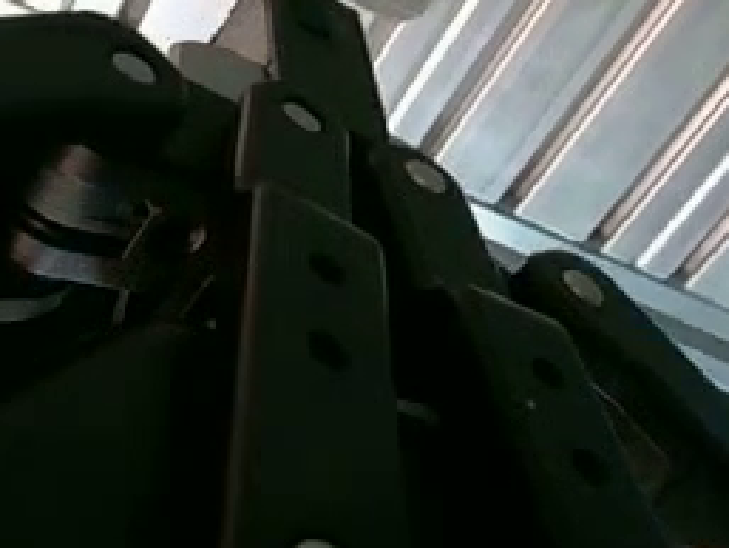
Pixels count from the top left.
**Question:** Would you say pixel (489, 63) lies more than 0.2 metres from where the camera is? (Y/N)
**Answer:** Y

**Question:** Is pixel (341, 191) farther from the camera than pixel (673, 248), or is it the other way around?
**Answer:** pixel (673, 248)

**Question:** Along the viewing direction, how far away is pixel (441, 140) in metres?
**Answer:** about 0.415 metres

**Question:** distance from pixel (341, 191) to pixel (412, 35) in metres?
**Answer:** about 0.278 metres

**Question:** Does pixel (146, 12) appear deeper in the image than pixel (78, 92)? (Y/N)
**Answer:** Y

